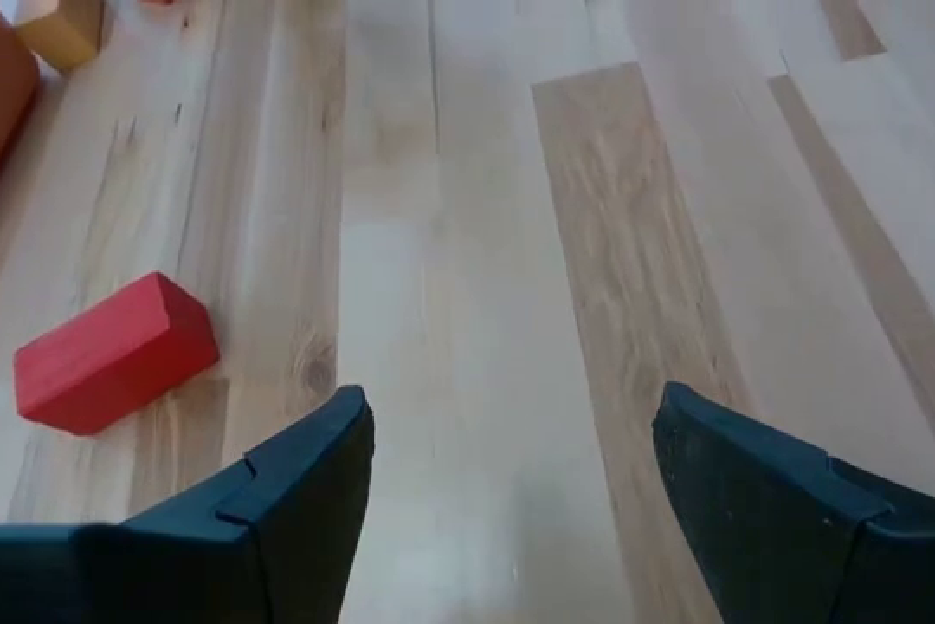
in-plane offset from the tool axis to the tan block at pixel (58,26) ... left: 24.2 cm, up: 10.3 cm
sideways offset of the red block at pixel (99,366) from fingertips ... left: 13.7 cm
axial distance tip to the tan block at pixel (58,26) ... 25.8 cm
remaining end effector advance to the red block at pixel (99,366) ... 8.0 cm
